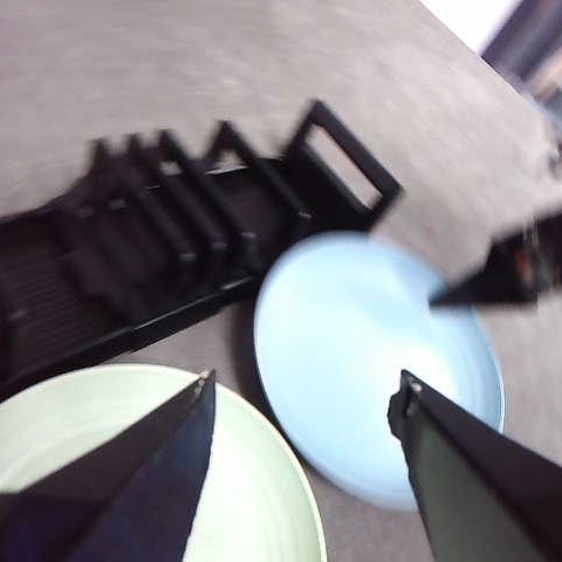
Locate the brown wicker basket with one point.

I can't spot any brown wicker basket.

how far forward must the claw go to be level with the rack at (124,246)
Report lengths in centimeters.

About 23.6 cm.

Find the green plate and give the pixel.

(265,493)

